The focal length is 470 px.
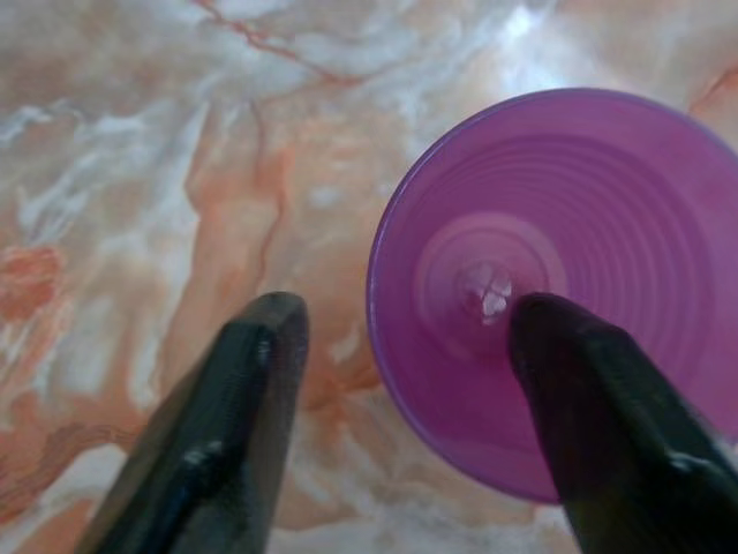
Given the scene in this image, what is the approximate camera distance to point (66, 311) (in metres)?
0.19

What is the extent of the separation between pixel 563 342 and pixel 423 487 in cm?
9.6

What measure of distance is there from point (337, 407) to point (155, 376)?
70mm

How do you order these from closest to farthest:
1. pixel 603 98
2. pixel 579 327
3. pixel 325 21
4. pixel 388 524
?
pixel 579 327
pixel 603 98
pixel 388 524
pixel 325 21

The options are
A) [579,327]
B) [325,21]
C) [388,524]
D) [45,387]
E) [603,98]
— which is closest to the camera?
[579,327]

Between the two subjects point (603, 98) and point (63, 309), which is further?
point (63, 309)

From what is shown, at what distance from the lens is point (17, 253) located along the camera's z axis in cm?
20.7

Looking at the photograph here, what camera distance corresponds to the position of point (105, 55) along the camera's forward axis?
248 mm

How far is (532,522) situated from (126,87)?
261 mm

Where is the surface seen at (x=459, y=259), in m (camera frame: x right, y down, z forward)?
(0.027, -0.005, 0.145)

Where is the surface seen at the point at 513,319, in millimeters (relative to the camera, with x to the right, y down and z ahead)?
(30, 9, 102)

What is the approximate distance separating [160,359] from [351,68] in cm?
15.1

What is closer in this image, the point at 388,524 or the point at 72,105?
the point at 388,524

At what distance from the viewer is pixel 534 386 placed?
0.09 meters

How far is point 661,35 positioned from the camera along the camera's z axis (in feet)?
0.66

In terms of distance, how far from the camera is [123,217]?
0.20 m

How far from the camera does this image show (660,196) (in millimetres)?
118

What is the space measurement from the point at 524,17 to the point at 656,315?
0.16m

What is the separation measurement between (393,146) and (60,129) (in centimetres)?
16.8

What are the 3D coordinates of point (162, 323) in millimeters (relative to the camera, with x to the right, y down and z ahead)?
(-82, 18, 181)

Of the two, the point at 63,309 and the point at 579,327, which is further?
the point at 63,309

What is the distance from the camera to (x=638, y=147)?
0.372 ft

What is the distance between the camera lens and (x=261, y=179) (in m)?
0.20
